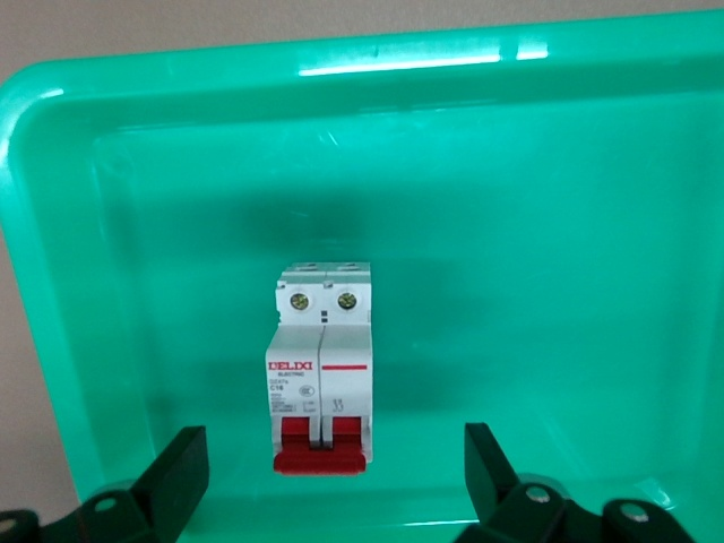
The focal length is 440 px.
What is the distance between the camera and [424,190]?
0.193 meters

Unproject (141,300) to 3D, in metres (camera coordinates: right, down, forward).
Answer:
(-0.105, 0.013, 0.206)

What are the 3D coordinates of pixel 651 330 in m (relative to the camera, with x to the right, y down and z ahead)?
(0.139, 0.028, 0.211)

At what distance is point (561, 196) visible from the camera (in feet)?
0.637

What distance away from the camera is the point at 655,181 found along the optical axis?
0.631 feet

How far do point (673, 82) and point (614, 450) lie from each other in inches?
7.06

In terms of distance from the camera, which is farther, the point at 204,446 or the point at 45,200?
the point at 45,200

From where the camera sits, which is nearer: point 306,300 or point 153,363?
point 306,300

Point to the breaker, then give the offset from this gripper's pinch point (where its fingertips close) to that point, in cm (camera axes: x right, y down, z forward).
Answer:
[320, 369], offset (-0.4, -2.7, -1.5)

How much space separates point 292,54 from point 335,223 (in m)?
0.072

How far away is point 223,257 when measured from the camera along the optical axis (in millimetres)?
201

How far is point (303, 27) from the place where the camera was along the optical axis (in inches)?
6.99

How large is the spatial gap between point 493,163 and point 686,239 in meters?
0.097

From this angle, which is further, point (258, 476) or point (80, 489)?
point (258, 476)

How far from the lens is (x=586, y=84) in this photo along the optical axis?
0.561 ft

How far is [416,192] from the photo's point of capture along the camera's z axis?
19.3cm

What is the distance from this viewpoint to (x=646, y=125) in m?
0.186

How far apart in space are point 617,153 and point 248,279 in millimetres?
174
